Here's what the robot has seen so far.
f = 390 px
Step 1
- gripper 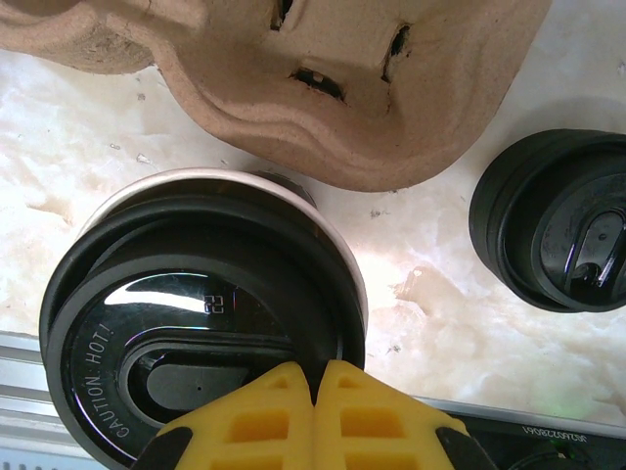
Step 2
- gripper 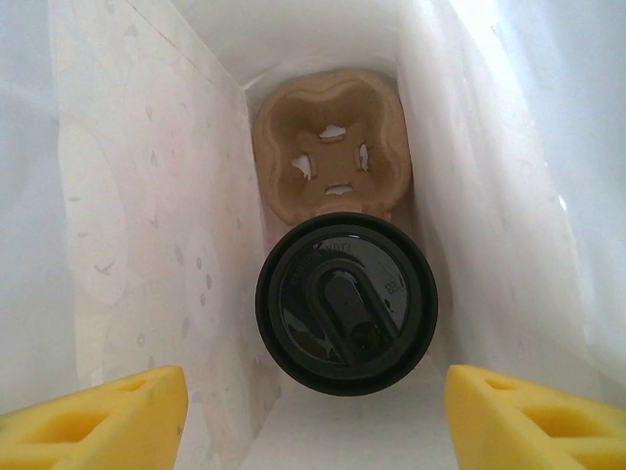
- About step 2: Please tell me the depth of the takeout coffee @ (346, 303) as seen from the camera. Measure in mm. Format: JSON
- {"result_mm": 181}
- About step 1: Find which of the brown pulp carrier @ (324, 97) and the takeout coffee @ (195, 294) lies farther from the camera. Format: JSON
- {"result": "brown pulp carrier"}
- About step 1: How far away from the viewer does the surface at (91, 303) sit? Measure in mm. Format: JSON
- {"result_mm": 93}
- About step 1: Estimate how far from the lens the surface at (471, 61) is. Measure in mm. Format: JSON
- {"result_mm": 110}
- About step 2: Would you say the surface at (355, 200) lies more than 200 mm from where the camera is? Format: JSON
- {"result": true}
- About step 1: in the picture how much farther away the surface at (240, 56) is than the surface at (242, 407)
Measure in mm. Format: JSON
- {"result_mm": 66}
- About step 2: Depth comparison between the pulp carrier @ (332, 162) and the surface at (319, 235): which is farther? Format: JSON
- {"result": "pulp carrier @ (332, 162)"}
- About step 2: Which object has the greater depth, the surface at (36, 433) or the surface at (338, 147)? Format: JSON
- {"result": "surface at (338, 147)"}
